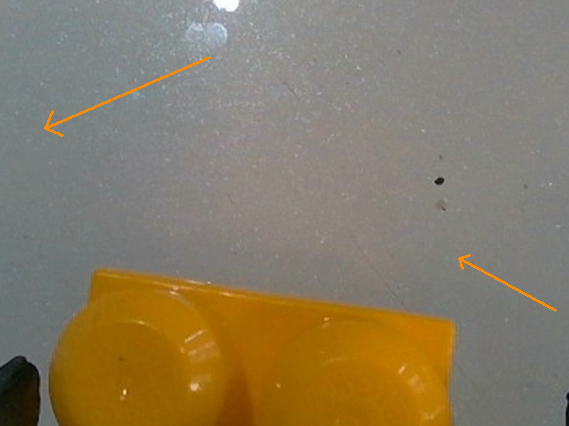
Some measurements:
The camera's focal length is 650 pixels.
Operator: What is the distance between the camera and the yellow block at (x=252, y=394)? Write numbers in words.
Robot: ten centimetres
